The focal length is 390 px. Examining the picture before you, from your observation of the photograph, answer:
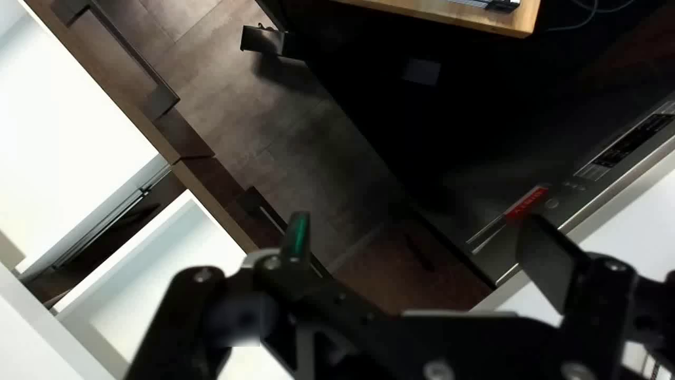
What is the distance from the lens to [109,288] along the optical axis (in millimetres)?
643

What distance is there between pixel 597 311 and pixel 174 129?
60.9 centimetres

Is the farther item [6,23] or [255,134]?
[255,134]

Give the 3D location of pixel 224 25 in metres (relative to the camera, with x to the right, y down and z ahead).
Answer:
(-0.441, -0.633, 1.476)

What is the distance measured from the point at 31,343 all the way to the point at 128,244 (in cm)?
19.6

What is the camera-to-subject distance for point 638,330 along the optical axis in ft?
0.373

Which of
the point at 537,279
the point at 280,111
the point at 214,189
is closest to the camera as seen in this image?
the point at 537,279

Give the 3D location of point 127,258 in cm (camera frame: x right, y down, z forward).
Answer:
(-34.3, 10.8, 62.2)

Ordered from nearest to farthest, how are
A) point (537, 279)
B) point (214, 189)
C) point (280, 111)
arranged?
1. point (537, 279)
2. point (214, 189)
3. point (280, 111)

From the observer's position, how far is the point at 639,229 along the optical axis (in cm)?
44.4

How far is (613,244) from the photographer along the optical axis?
0.449 metres

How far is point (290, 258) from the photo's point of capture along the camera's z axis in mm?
123

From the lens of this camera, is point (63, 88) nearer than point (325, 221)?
Yes

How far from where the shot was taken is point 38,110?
63.2 centimetres

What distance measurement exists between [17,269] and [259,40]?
41.02 inches

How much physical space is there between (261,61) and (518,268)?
1.281 m

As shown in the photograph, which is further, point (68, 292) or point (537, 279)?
point (68, 292)

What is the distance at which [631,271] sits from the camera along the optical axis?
4.58 inches

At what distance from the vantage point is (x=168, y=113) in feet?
2.059

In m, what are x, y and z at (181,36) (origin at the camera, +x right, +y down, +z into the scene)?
(-0.608, -0.595, 1.481)

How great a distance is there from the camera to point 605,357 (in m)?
0.074

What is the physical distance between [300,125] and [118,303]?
1.006 m

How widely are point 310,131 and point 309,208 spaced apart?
30.9cm
